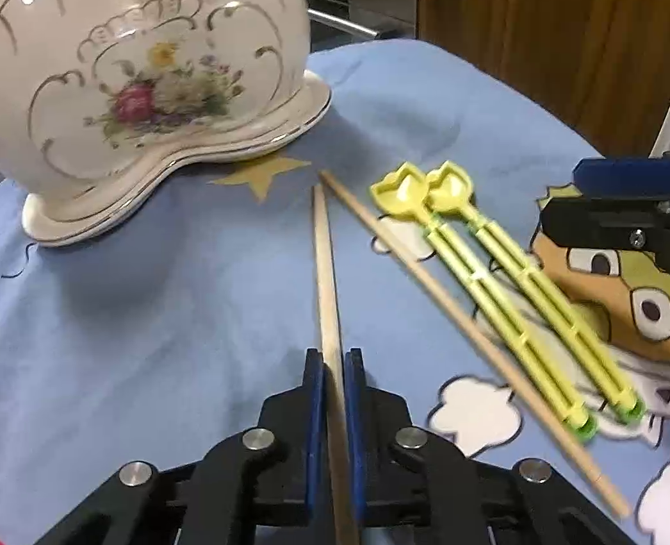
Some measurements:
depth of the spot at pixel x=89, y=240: 0.172 m
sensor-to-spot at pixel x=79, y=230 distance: 0.154 m
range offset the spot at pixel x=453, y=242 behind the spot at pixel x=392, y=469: 0.076 m
